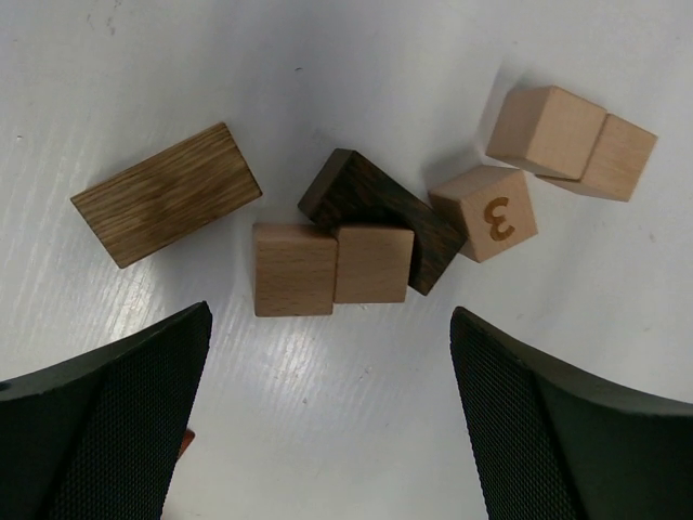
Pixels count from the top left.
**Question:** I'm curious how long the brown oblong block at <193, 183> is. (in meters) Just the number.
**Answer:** 0.059

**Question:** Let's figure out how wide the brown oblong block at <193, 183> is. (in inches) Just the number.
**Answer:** 1.1

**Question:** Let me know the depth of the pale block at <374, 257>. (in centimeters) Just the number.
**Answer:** 16.1

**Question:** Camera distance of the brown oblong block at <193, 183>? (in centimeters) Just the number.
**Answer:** 15.2

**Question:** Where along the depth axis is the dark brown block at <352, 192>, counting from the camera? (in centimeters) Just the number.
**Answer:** 15.3

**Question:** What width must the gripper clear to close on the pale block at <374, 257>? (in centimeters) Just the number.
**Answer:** 2.9

